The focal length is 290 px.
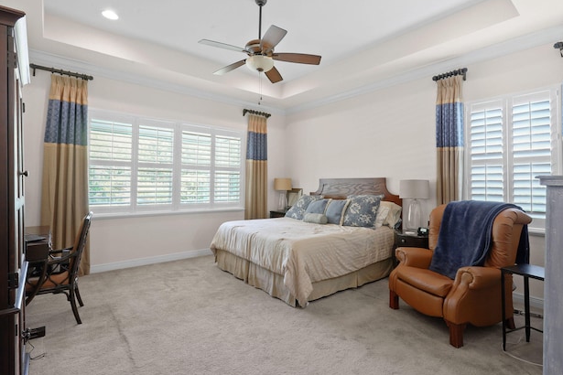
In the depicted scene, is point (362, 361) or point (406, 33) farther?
point (406, 33)

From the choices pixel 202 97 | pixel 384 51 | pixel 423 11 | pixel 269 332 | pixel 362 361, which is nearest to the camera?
pixel 362 361

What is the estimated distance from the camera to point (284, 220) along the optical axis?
4.62 m

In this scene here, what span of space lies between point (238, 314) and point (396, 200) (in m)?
2.75

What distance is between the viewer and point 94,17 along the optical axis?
11.1ft

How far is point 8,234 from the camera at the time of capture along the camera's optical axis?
4.13 ft

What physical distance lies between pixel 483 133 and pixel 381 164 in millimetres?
1408

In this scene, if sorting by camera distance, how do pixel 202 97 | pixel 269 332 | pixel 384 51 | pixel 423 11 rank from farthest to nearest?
pixel 202 97
pixel 384 51
pixel 423 11
pixel 269 332

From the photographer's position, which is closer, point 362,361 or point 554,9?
point 362,361

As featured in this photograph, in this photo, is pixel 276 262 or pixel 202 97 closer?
pixel 276 262

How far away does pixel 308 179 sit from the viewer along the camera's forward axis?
578 cm

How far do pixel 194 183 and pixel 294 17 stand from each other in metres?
3.09

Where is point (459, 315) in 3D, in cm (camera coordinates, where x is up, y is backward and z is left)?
(-99, -226, -138)

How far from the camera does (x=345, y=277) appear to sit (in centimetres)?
347

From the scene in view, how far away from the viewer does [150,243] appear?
15.2 feet

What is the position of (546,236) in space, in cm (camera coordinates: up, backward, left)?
(-22, -129, -118)

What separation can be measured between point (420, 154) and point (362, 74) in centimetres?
140

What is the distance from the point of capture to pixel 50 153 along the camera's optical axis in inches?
149

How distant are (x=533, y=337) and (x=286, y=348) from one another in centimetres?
208

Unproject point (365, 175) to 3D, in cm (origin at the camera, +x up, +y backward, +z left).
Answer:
(20, -478, -138)

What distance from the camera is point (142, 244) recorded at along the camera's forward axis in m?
4.57

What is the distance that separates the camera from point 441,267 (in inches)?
113

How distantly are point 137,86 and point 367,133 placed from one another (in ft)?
12.0
